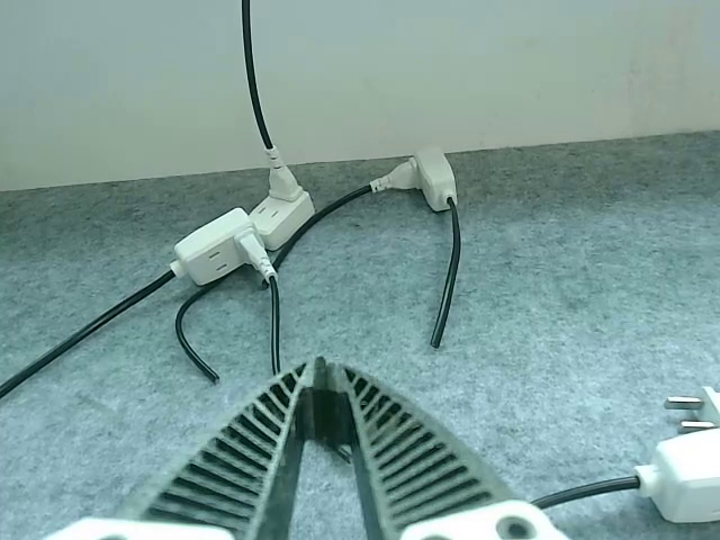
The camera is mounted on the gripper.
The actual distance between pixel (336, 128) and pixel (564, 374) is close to 27.4 centimetres.
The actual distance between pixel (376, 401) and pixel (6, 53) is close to 43.8 centimetres.
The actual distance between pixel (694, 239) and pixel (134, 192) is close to 41.9 centimetres.
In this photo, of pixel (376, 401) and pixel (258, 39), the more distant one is pixel (258, 39).
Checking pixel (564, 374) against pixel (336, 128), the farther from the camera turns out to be pixel (336, 128).
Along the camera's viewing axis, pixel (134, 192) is 43.1 centimetres out.
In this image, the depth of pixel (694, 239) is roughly 31.3 centimetres.
